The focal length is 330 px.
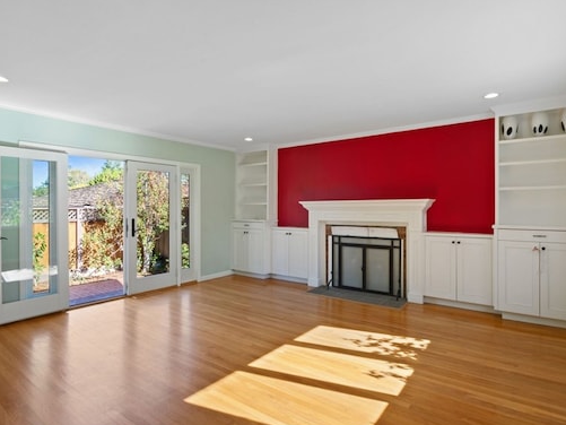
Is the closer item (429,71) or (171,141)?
(429,71)

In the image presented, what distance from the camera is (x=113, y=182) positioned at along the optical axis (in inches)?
290

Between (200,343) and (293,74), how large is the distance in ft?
8.84

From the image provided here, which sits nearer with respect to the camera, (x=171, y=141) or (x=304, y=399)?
(x=304, y=399)

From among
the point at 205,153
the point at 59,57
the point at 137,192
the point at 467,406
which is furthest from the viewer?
the point at 205,153

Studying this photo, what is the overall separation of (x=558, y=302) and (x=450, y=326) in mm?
1163

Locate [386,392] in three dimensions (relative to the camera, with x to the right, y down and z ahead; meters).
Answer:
(0.75, 1.29, 2.30)

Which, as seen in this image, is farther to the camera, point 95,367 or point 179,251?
point 179,251

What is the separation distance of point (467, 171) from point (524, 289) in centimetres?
162

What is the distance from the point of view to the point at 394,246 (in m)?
4.77

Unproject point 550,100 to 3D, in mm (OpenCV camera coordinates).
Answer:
(2985, -1253, 3434)

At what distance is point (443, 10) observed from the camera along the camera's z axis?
191cm

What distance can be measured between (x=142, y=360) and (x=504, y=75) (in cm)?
411

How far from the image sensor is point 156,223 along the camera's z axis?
555cm

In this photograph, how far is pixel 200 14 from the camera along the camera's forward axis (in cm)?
205

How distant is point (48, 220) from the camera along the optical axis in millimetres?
4340

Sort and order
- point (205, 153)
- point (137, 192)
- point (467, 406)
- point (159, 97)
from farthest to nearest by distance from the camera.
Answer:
point (205, 153)
point (137, 192)
point (159, 97)
point (467, 406)

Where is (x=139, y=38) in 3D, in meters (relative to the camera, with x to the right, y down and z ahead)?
(-1.00, -1.23, 2.39)

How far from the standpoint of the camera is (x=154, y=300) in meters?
4.92

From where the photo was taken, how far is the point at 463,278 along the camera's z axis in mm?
4067

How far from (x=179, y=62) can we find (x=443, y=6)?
201 centimetres

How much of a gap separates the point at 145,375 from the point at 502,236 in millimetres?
3921

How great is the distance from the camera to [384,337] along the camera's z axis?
3308 millimetres
